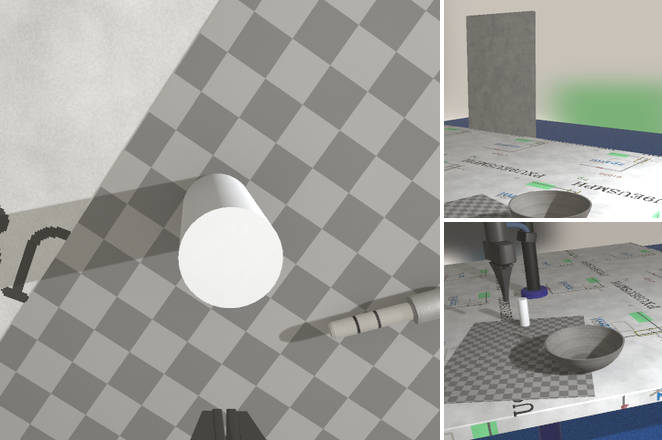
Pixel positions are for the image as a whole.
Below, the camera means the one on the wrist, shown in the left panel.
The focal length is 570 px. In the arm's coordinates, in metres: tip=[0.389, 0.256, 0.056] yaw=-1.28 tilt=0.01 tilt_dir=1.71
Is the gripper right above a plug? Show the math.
Plug: pixel (411, 310)
Going straight down, the gripper lands at: (212, 316)
Offset right in the image ≈ 0.070 m
Offset up in the image ≈ 0.006 m
Image right, in the arm's axes = (cos(yaw), sin(yaw)) = (cos(-1.28), sin(-1.28)) = (0.287, -0.958)
Image up, in the arm's axes = (-sin(yaw), cos(yaw)) = (0.958, 0.287)
Move = offset right · image right + offset up · image up = 0.070 · (0.287, -0.958) + 0.006 · (0.958, 0.287) = (0.026, -0.065) m
New position = tip + move = (0.389, 0.256) + (0.026, -0.065) = (0.415, 0.191) m
Length of the move = √(0.026² + (-0.065)²) = 0.070 m
Lined up (within 0.02 m)? 0.070 ≥ 0.02, so no
